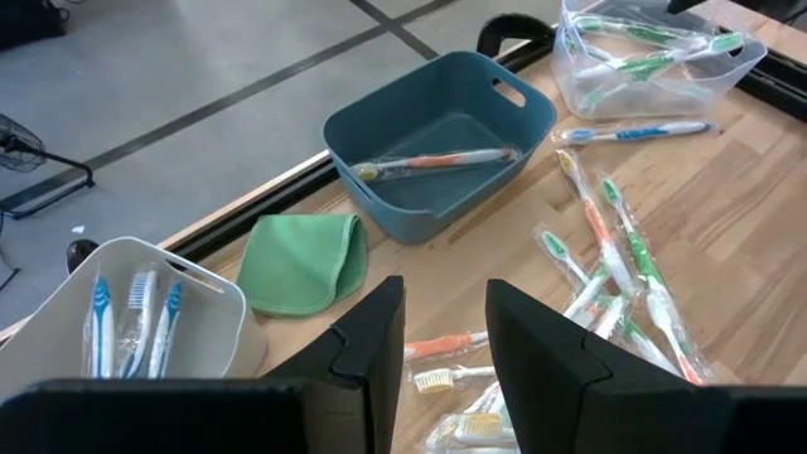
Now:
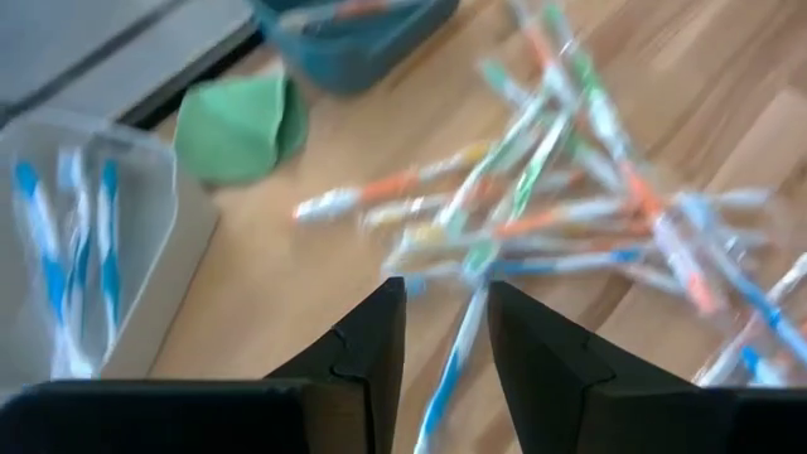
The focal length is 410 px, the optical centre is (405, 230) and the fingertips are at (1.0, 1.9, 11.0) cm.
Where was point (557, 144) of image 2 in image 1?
[616, 331]
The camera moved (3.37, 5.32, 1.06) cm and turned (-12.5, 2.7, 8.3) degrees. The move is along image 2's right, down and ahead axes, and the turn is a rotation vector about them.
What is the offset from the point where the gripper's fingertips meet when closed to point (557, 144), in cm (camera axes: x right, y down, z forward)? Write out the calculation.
Match in image 1: (616, 331)
Lens distortion: small
Without the rotation = (616, 331) rotated by (12.5, -2.7, -8.3) degrees = (593, 210)
Disparity in y = 210 - 144 = 66 px
Pixels from centre = 210 - 230 = -20 px
Depth = (focal length * move down - pixels from centre * move ahead) / disparity = (410 * 5.32 - (-20) * 1.06) / 66 = (2181.2 - (-21.2)) / 66 = 2202.4 / 66 = 33.4 cm
Right of the camera = (x - centre x) * depth / focal length = (557 - 405) * 33.4 / 410 = 12.4 cm
Down from the camera = (y - centre y) * depth / focal length = (144 - 230) * 33.4 / 410 = -7.0 cm
From the fingertips = (right, down, depth) - fingertips = (12.4, -7.0, 33.4) - (1.0, 1.9, 11.0) = (11.4, -8.9, 22.4) cm
Is that point where the fingertips would close? no
